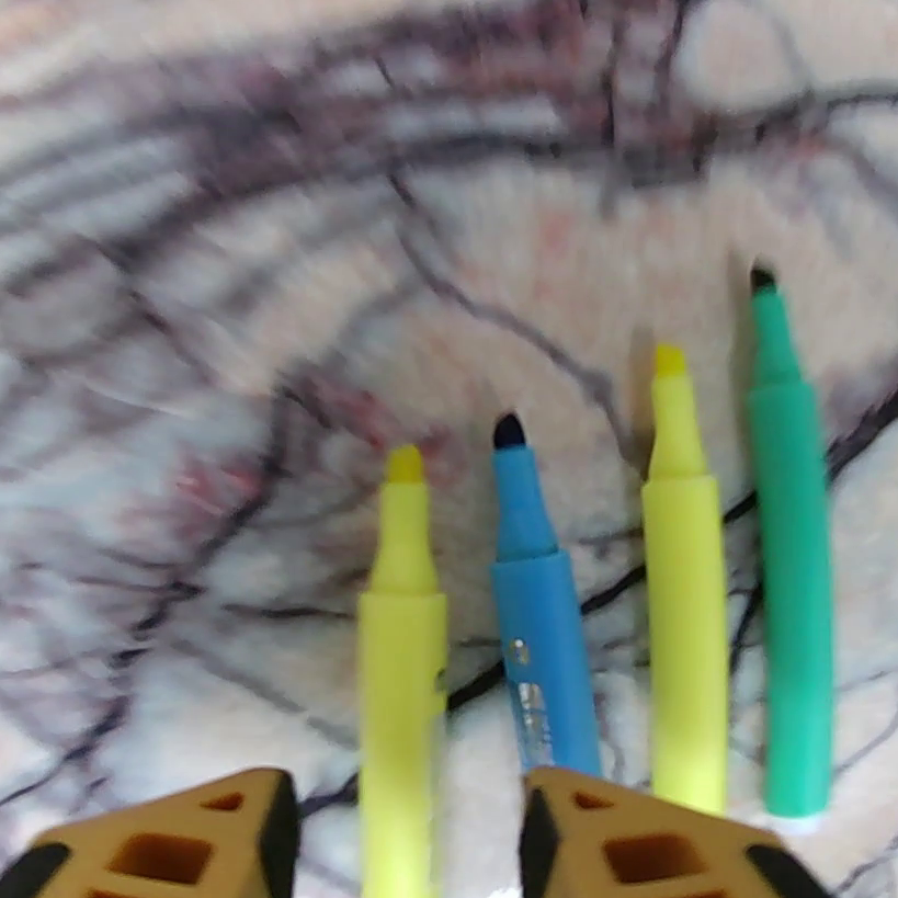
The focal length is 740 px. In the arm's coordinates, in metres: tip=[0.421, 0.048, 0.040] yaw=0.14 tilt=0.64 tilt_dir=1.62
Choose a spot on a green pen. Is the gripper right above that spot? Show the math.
Green pen: at (792, 472)
Where the gripper would land: (415, 693)
Error right in the picture: about 0.074 m
Error up in the picture: about 0.036 m
Picture right, in the arm's axes = (cos(yaw), sin(yaw)) = (cos(0.14), sin(0.14)) = (0.990, 0.140)
Picture up, in the arm's axes = (-sin(yaw), cos(yaw)) = (-0.140, 0.990)
Move = error right * picture right + error up * picture up = 0.074 * (0.990, 0.140) + 0.036 * (-0.140, 0.990) = (0.068, 0.046) m
Goal = tip + move = (0.421, 0.048) + (0.068, 0.046) = (0.489, 0.094) m
Length of the move = sqrt(0.068^2 + 0.046^2) = 0.082 m
Lined up (within 0.02 m)? 0.082 >= 0.02, so no
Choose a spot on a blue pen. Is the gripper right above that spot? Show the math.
Blue pen: at (533, 581)
Where the gripper would land: (415, 693)
Error right in the picture: about 0.020 m
Error up in the picture: about 0.018 m
Picture right, in the arm's axes = (cos(yaw), sin(yaw)) = (cos(0.14), sin(0.14)) = (0.990, 0.140)
Picture up, in the arm's axes = (-sin(yaw), cos(yaw)) = (-0.140, 0.990)
Move = error right * picture right + error up * picture up = 0.020 * (0.990, 0.140) + 0.018 * (-0.140, 0.990) = (0.017, 0.021) m
Goal = tip + move = (0.421, 0.048) + (0.017, 0.021) = (0.438, 0.069) m
Length of the move = sqrt(0.017^2 + 0.021^2) = 0.027 m
Lined up (within 0.02 m)? 0.027 >= 0.02, so no
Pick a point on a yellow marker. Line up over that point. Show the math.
Yellow marker: at (684, 557)
Where the gripper would land: (415, 693)
Error right in the picture: about 0.048 m
Error up in the picture: about 0.021 m
Picture right, in the arm's axes = (cos(yaw), sin(yaw)) = (cos(0.14), sin(0.14)) = (0.990, 0.140)
Picture up, in the arm's axes = (-sin(yaw), cos(yaw)) = (-0.140, 0.990)
Move = error right * picture right + error up * picture up = 0.048 * (0.990, 0.140) + 0.021 * (-0.140, 0.990) = (0.045, 0.028) m
Goal = tip + move = (0.421, 0.048) + (0.045, 0.028) = (0.466, 0.076) m
Length of the move = sqrt(0.045^2 + 0.028^2) = 0.053 m
Lined up before moving (within 0.02 m)? 0.053 >= 0.02, so no
